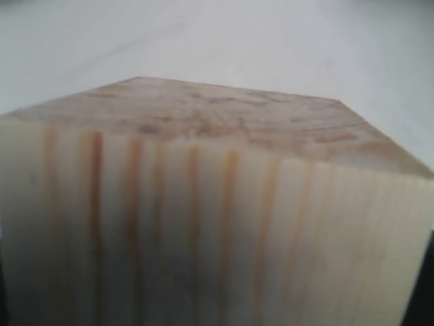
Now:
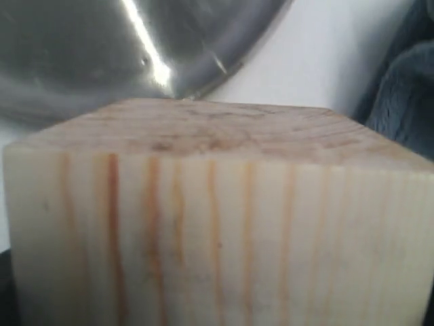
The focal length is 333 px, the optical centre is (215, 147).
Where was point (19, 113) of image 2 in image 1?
out of view
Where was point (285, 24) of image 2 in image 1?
out of view
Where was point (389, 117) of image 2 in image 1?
out of view
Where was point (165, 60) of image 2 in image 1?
out of view
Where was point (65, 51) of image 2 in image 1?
out of view
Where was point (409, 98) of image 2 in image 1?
out of view
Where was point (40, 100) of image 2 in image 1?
out of view
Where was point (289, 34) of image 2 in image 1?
out of view
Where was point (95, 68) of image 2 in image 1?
out of view
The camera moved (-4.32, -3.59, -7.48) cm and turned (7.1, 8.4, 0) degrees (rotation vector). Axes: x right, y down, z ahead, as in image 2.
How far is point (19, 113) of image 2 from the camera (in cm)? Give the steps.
Match in image 1: out of view, so can't triangulate
Estimated depth: about 19.3 cm
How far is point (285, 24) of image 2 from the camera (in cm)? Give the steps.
Match in image 1: out of view, so can't triangulate
Estimated depth: about 18.5 cm
